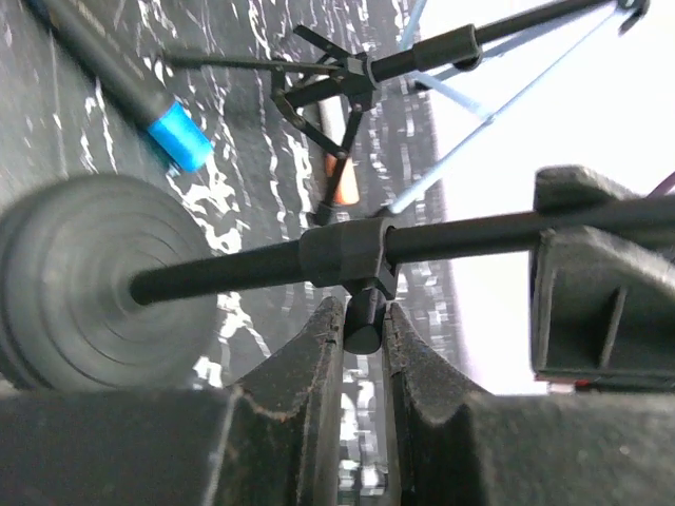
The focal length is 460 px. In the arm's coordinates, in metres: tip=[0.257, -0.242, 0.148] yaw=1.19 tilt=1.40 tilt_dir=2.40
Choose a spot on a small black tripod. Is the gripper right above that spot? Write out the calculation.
Small black tripod: at (353, 71)
Where the gripper would land: (111, 331)
Gap right in the image ≈ 0.090 m
Gap up in the image ≈ 0.177 m
Image right, in the arm's axes = (cos(yaw), sin(yaw)) = (cos(1.19), sin(1.19)) = (0.372, 0.928)
Image up, in the arm's axes = (-sin(yaw), cos(yaw)) = (-0.928, 0.372)
Move = gap right × image right + gap up × image up = 0.090 × (0.372, 0.928) + 0.177 × (-0.928, 0.372) = (-0.131, 0.149) m
Goal = tip + move = (0.257, -0.242) + (-0.131, 0.149) = (0.126, -0.093) m
Distance to move = √((-0.131)² + 0.149²) = 0.198 m
Lined up (within 0.02 m)? 0.198 ≥ 0.02, so no
